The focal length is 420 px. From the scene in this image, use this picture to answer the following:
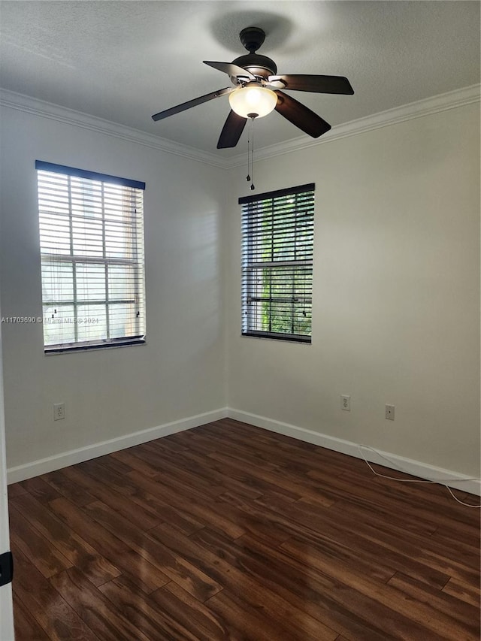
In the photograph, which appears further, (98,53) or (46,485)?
(46,485)

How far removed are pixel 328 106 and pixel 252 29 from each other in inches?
41.5

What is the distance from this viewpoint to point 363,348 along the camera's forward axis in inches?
129

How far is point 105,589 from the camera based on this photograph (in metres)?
1.88

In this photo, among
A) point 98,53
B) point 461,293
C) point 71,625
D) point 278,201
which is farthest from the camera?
point 278,201

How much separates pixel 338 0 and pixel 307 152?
1.73 m

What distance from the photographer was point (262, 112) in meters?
2.02

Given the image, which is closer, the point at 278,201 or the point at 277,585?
the point at 277,585

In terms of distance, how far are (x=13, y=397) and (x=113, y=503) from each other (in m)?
1.01

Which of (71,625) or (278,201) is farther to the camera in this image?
(278,201)

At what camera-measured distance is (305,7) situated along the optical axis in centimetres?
186

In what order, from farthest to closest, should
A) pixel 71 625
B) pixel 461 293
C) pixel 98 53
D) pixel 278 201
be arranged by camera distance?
pixel 278 201
pixel 461 293
pixel 98 53
pixel 71 625

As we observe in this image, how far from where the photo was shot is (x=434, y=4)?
1.83 m

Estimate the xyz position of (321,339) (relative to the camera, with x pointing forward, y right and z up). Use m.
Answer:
(3.54, 0.68, -0.16)

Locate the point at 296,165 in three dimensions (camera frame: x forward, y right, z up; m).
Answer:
(3.63, 0.48, 1.34)

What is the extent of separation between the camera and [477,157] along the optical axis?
2.66 metres

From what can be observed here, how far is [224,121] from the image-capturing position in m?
3.15

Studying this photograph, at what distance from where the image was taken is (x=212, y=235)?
411 centimetres

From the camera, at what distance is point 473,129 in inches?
105

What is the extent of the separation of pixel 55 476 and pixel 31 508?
45 cm

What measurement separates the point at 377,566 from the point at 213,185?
3.38 m

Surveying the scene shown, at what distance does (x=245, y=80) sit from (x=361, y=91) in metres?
1.11

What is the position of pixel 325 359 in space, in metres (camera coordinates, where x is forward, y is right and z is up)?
(3.52, 0.72, -0.33)
